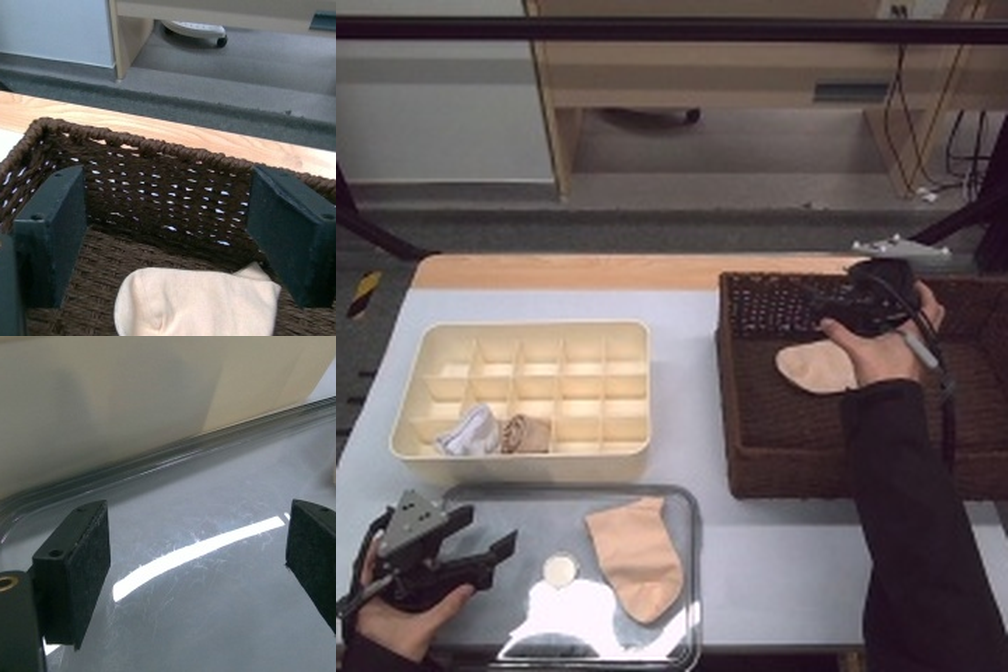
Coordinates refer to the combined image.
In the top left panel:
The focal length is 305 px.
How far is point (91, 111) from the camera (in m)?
0.447
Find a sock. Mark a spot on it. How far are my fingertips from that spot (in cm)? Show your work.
Where the fingertips would meet: pixel (165, 185), depth ≈ 11.2 cm
Sock: pixel (196, 306), depth ≈ 22.9 cm
Forward = object depth - fingertip depth = 22.9 - 11.2 = 11.7 cm
Right of the fingertips ≈ 3.3 cm
Down from the fingertips ≈ 9.8 cm
Distance = √(forward² + right² + down²) = √(11.7² + 3.3² + 9.8²) = 15.6 cm
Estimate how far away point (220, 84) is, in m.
1.485
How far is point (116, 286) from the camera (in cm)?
25.2
